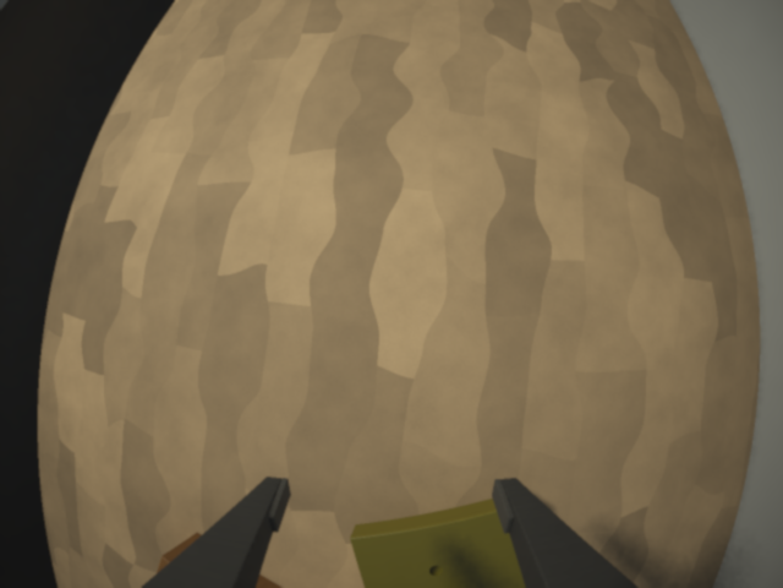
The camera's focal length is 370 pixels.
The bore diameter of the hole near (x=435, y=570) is 0.007 metres.
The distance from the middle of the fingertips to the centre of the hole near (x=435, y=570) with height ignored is 0.075 metres.
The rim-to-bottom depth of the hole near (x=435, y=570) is 0.004 metres.
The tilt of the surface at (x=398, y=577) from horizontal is 0 deg.
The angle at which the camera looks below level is 79 deg.
